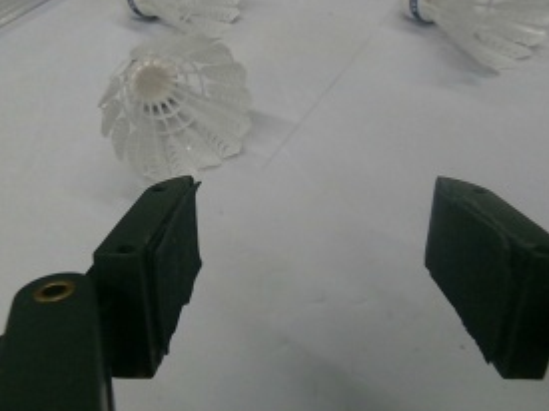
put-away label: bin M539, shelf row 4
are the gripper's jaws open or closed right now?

the jaws are open with a wide gap between them.

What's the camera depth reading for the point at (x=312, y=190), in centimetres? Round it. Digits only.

18

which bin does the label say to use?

bin M539

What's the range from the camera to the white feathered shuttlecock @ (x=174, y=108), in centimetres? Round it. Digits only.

18

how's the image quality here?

it's a bit soft and grainy, with dull, greyish lighting.

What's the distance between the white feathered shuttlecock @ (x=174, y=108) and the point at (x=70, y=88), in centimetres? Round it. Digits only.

11

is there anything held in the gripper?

no, it's empty

